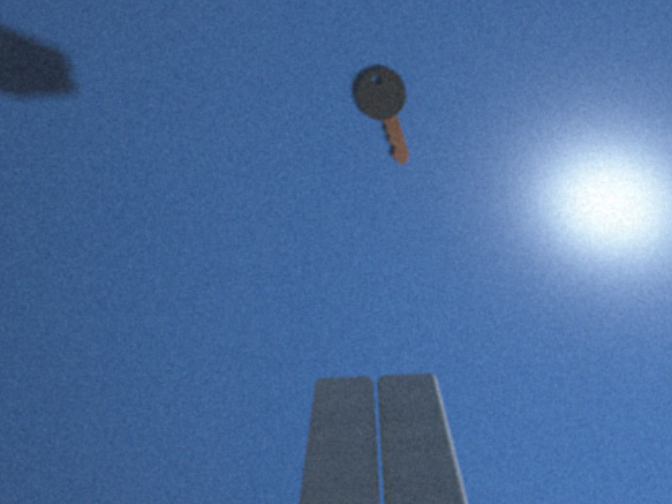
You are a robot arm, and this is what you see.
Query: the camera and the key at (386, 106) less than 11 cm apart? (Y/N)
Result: N
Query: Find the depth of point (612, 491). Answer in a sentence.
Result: The z-distance from the camera to point (612, 491) is 28.4 cm.
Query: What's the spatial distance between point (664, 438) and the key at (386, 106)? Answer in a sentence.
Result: The key at (386, 106) lies at a distance from point (664, 438) of about 26.2 cm.
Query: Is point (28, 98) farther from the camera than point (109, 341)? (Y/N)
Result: N
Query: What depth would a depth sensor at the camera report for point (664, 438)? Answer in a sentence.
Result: Point (664, 438) is at a depth of 26.5 cm.
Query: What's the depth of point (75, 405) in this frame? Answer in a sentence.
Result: From the viewpoint of this photo, point (75, 405) is 26.1 cm away.
